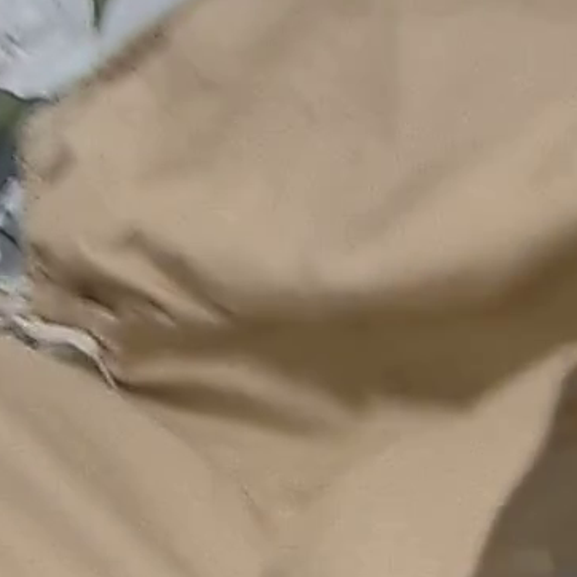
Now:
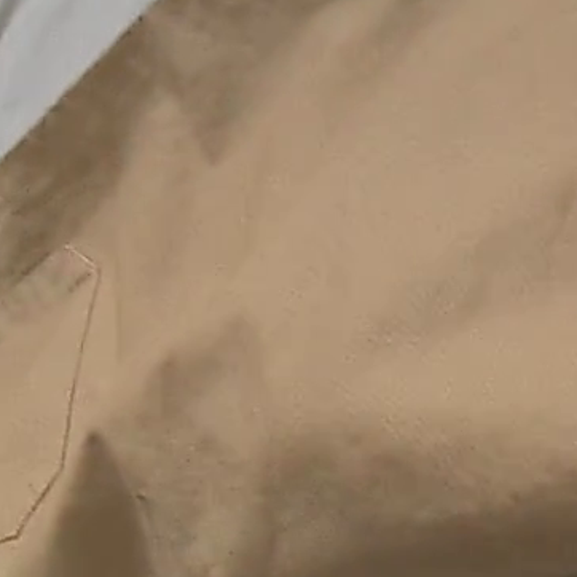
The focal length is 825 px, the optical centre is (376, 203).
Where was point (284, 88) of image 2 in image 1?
out of view
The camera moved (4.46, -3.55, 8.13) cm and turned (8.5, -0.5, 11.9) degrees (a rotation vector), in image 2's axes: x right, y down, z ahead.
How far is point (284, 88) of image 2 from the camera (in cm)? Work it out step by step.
Same point in image 1: out of view, so can't triangulate
Depth ≈ 25.9 cm
